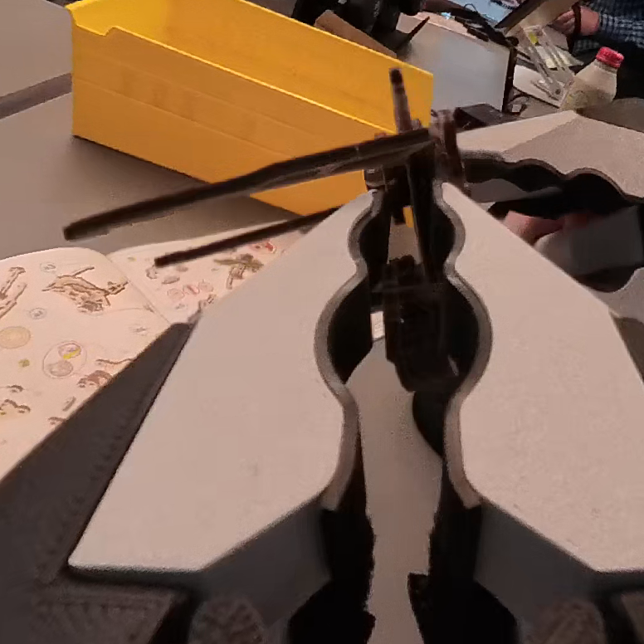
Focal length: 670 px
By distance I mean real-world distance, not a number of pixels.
Question: Point (x=446, y=484) is how far from point (x=226, y=517)? Write numbers in words.
Answer: Twenty-three millimetres

Question: How far into the scene is point (x=76, y=65), counting from the camera? Write numbers in words.
Answer: Five hundred thirteen millimetres

Question: Does the gap between the lens and point (x=572, y=398) exceed 40 millimetres? Answer yes or no.
Answer: Yes

